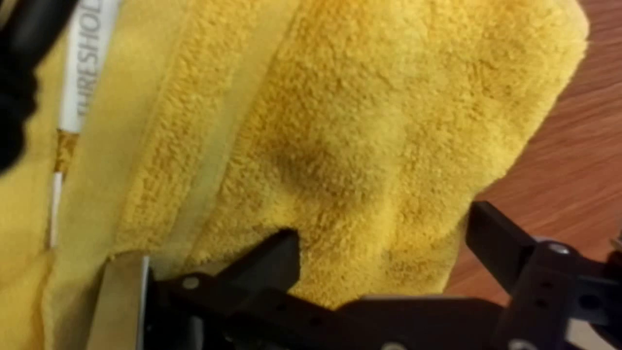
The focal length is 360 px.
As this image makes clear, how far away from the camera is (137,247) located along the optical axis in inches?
4.61

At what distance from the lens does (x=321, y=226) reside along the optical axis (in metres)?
0.133

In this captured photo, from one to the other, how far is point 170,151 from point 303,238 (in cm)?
5.7

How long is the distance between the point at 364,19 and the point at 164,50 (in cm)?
5.9

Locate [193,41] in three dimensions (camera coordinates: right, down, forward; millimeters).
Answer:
(-34, -39, 102)

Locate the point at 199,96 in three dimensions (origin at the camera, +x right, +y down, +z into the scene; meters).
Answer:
(-0.034, -0.024, 0.107)

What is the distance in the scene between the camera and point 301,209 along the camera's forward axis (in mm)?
133

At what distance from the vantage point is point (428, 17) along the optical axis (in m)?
0.115

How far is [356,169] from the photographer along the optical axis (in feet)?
0.404

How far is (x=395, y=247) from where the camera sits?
0.142 meters

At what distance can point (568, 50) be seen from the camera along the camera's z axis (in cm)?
12.0

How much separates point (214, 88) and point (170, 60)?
0.046 feet

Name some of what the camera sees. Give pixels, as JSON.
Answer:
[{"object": "white label", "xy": [88, 63]}]

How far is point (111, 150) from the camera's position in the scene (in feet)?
0.353
